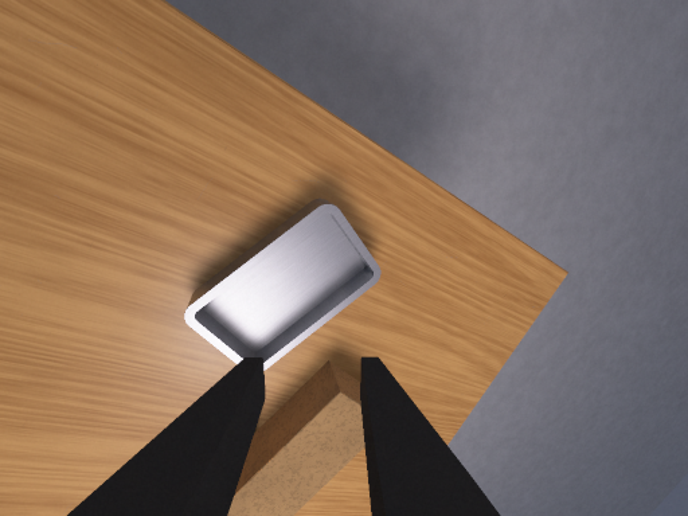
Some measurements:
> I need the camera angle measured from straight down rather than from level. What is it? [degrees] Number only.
26
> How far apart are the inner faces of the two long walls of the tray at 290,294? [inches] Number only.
3.1
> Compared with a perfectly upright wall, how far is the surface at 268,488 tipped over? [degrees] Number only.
90
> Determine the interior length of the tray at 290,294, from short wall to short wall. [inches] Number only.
5.7
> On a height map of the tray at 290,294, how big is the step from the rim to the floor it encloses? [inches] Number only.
0.9
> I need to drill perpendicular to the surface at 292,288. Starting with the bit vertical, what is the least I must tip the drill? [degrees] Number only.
0
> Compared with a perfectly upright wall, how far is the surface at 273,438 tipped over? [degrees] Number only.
0
